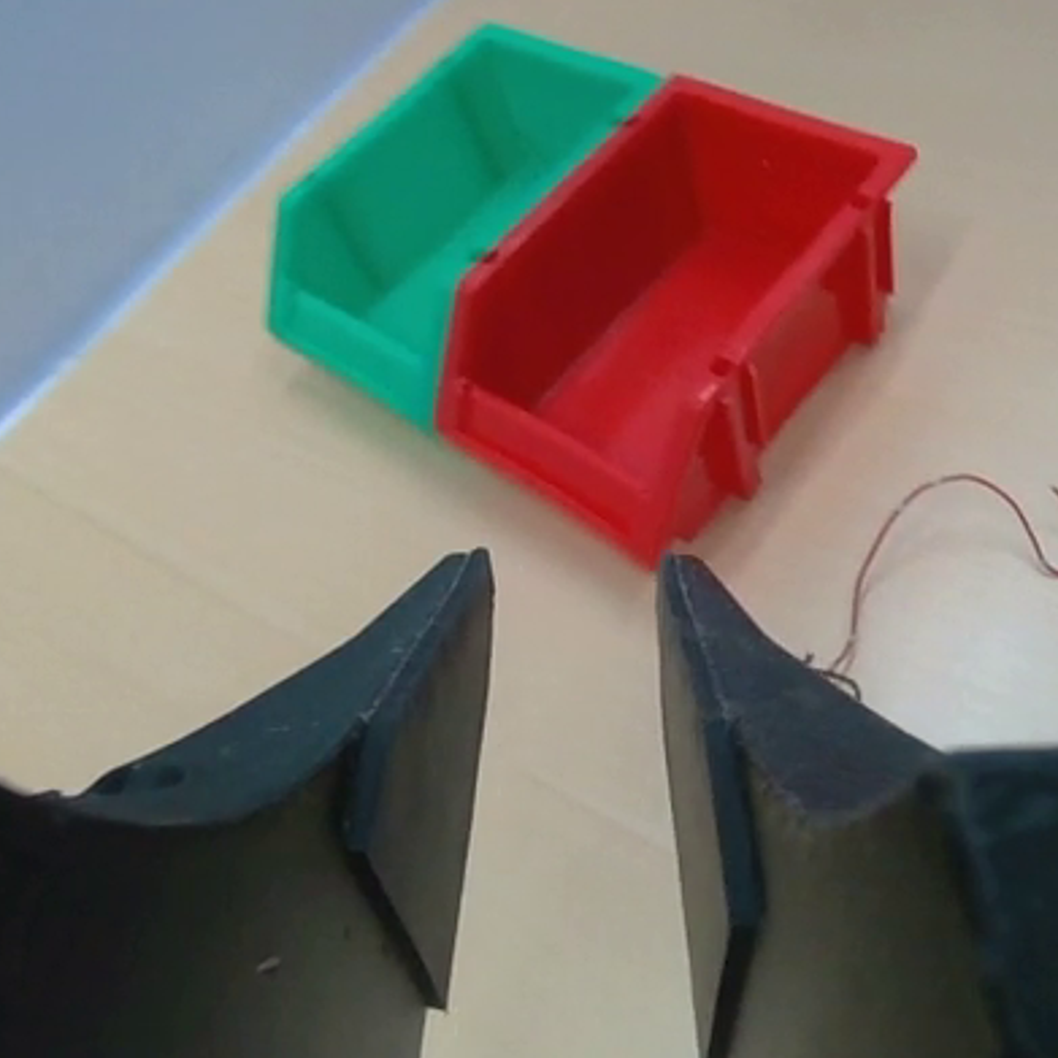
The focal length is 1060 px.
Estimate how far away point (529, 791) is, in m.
0.36
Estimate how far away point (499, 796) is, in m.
0.37
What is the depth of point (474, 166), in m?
0.54
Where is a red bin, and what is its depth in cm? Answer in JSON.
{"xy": [656, 317], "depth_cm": 47.7}
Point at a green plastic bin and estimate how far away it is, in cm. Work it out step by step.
Location: (380, 231)
Endpoints: (322, 364), (538, 40)
Size in pixels = sqrt((538 - 322)**2 + (364 - 40)**2) = 389 px
Actual size ~ 18.2 cm
Depth = focal length * actual size / size in pixels = 1060 * 18.2 / 389 = 49.6 cm
